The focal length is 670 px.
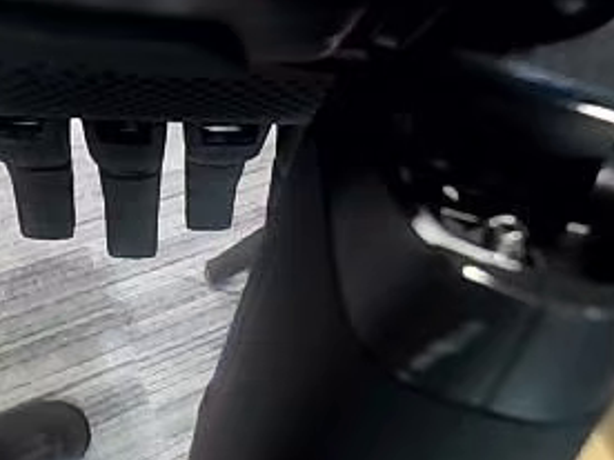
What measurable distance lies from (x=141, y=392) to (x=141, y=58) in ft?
1.713

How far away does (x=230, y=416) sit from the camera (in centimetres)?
6.2

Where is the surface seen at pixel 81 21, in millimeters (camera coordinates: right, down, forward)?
(-19, -17, 54)

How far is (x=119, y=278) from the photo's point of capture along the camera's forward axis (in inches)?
21.71

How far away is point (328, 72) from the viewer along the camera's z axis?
67 millimetres

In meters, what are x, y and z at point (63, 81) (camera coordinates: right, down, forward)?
(-0.027, -0.016, 0.071)

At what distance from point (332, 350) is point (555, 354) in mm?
16

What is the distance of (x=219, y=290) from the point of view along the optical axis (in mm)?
589

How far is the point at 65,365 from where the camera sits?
52.3 cm

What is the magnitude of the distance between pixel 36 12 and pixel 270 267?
0.029m

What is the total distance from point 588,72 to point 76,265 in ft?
1.714

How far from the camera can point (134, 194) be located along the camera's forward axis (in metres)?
0.154

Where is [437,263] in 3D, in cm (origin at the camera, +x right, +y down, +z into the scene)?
(0.9, 0.2, 5.1)

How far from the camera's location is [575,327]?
0.170 ft

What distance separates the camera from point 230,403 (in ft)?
0.204

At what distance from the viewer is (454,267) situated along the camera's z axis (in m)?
0.051
